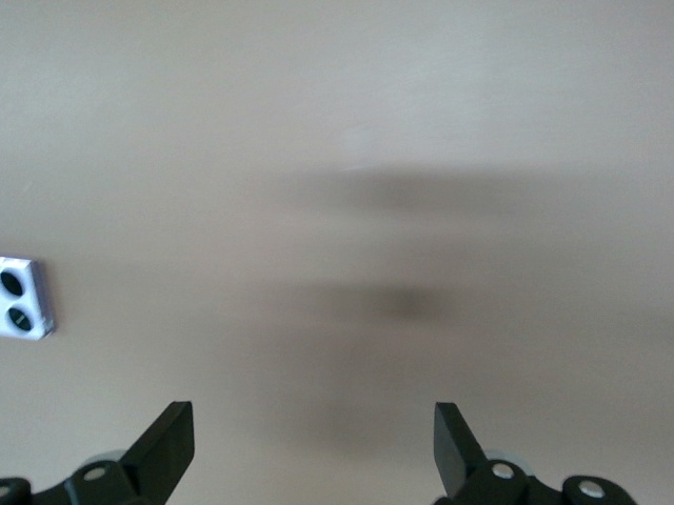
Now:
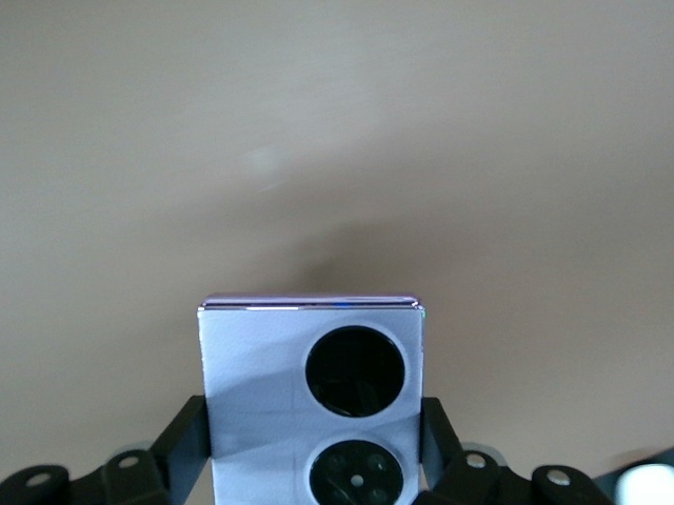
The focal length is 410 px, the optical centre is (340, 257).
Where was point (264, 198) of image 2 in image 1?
[343, 175]
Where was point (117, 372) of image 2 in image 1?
[163, 273]
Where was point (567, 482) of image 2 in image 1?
on the gripper
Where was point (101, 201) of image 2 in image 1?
[205, 124]
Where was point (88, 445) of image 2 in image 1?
[121, 322]
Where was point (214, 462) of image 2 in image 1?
moved
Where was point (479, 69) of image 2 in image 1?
[601, 131]
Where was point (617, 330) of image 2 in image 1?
[634, 443]
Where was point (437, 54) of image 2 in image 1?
[564, 100]
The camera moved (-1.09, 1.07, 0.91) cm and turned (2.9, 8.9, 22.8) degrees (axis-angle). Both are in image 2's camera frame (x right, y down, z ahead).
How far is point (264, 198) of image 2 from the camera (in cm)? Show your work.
Same point in image 1: (343, 175)
Lens distortion: small
With the camera's turn undone = (343, 175) rotated by (-2.9, -8.9, -22.8) degrees = (252, 213)
Shift in y = 213 - 198 = 15 px
Pixels from centre = 213 - 257 = -44 px
Depth = (focal length * move down - pixels from centre * move ahead) / shift = (410 * 1.07 - (-44) * 0.91) / 15 = (438.7 - (-40.04)) / 15 = 478.74 / 15 = 31.9 cm
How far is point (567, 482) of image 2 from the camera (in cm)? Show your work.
Same point in image 1: it moves with the camera, so can't triangulate
Depth ≈ 9.6 cm
